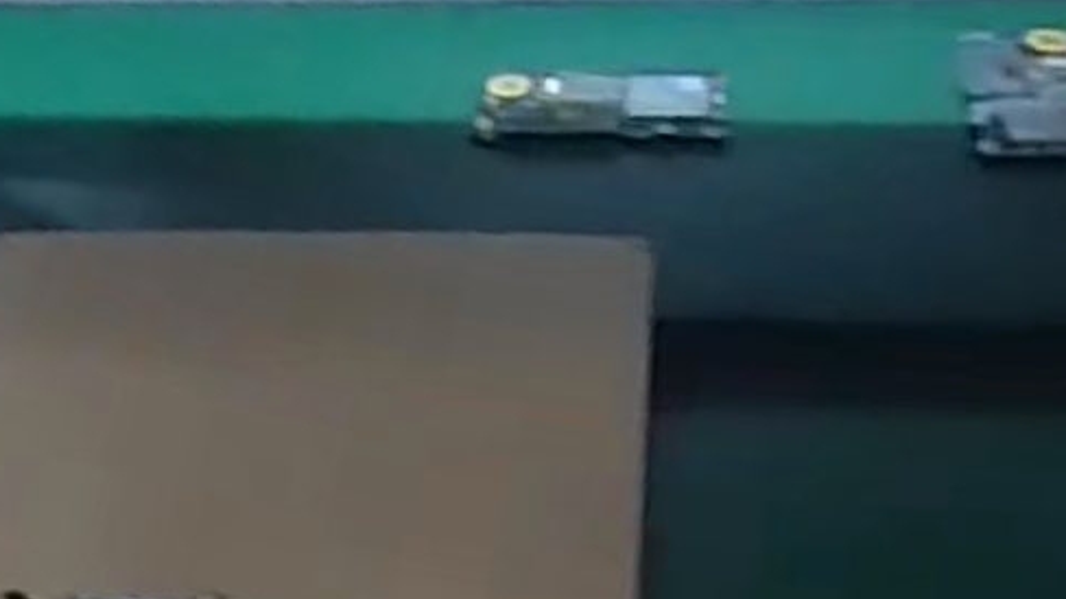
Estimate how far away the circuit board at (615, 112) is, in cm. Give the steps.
Edges: (475, 109), (727, 109)
Physical size: about 12.8 cm
Size in the image = 727 - 475 = 252 px
Focal length: about 1660 px
Depth = focal length * physical size / size in the image = 1660 * 12.8 / 252 = 84.3 cm
